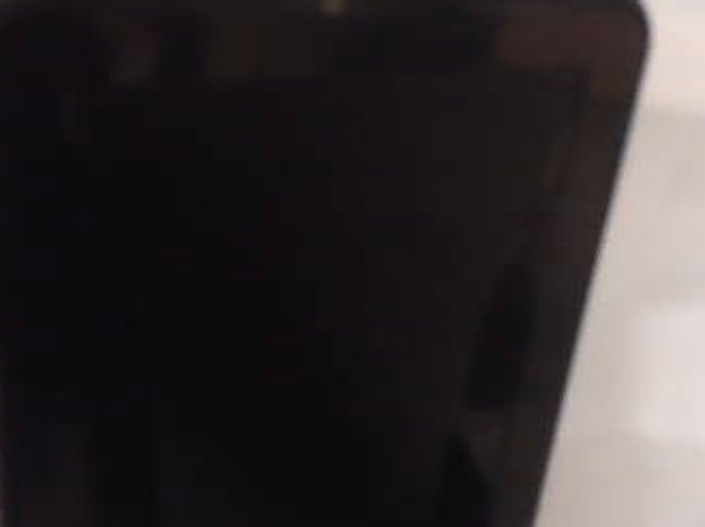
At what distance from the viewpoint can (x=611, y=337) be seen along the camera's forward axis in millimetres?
122

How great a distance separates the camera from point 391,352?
0.239 feet

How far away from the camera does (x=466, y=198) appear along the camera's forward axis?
7.0 cm

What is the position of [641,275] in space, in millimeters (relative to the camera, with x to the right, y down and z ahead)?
(35, 1, 118)

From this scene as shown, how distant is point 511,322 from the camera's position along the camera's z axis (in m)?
0.075

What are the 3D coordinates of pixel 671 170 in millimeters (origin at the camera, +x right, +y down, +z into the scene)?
(37, -11, 112)

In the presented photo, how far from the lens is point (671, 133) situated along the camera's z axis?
0.360 ft

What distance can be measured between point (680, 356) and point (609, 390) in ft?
0.034

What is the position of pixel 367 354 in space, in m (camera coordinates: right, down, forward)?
(0.001, 0.007, 0.072)

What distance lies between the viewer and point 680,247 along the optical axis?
0.387 ft

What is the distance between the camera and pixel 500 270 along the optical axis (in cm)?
7.3

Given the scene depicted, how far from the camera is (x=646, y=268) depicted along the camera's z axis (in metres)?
0.118

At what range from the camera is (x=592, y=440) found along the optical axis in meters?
0.131
